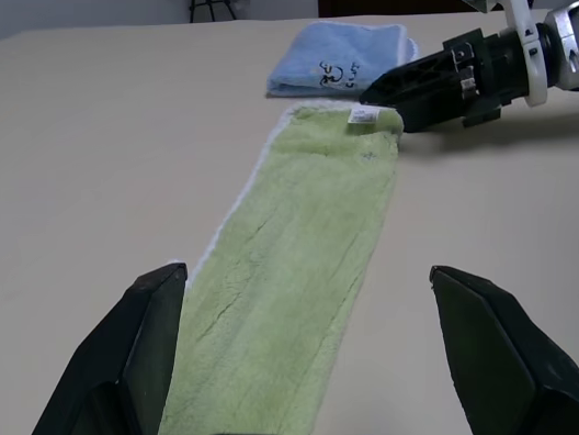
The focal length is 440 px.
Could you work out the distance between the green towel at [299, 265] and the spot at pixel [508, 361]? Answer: Best guess: 19.5cm.
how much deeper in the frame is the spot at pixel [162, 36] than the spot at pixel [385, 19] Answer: 11.3cm behind.
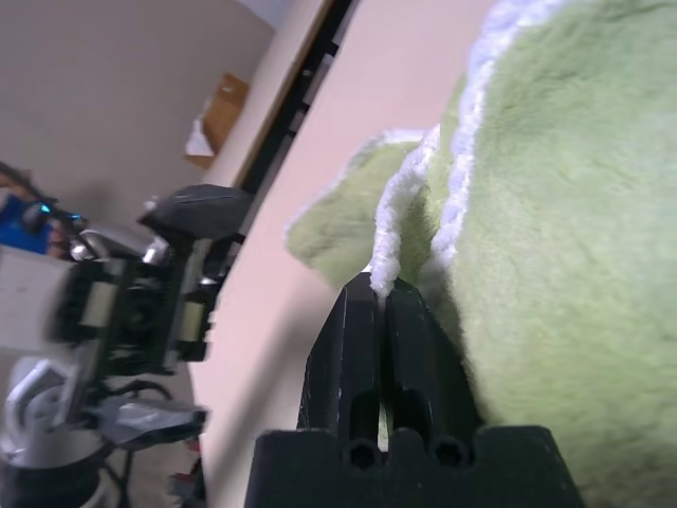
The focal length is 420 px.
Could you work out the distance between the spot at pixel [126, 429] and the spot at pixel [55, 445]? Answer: Best guess: 13.9cm.
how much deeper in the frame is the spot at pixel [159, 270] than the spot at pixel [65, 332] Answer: 2.9cm behind.
